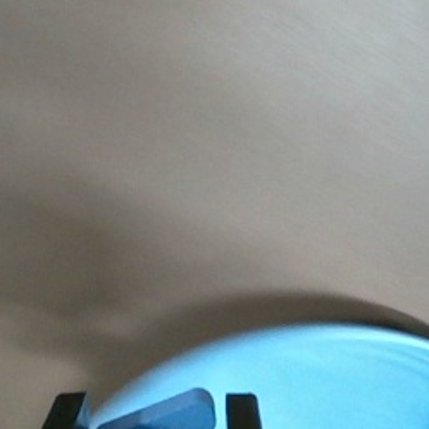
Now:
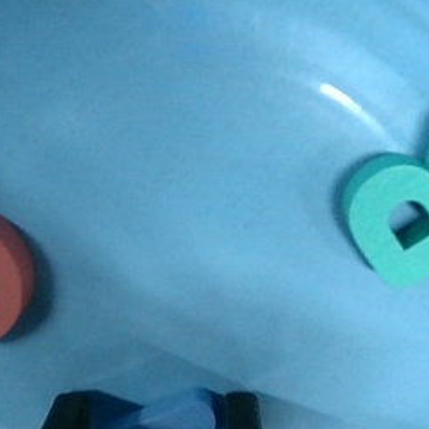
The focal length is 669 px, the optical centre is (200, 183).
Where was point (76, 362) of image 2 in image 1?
out of view
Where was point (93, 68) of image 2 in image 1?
hidden
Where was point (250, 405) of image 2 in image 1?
on the gripper
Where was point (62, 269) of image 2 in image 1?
out of view
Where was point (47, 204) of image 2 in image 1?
out of view
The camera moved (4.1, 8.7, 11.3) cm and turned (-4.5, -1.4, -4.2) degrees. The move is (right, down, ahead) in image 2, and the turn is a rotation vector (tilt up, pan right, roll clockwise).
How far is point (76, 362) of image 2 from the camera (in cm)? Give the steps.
Match in image 1: out of view, so can't triangulate
Estimated depth ≈ 15.3 cm
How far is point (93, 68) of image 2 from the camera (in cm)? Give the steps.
Match in image 1: hidden, so can't triangulate
Estimated depth ≈ 13.1 cm
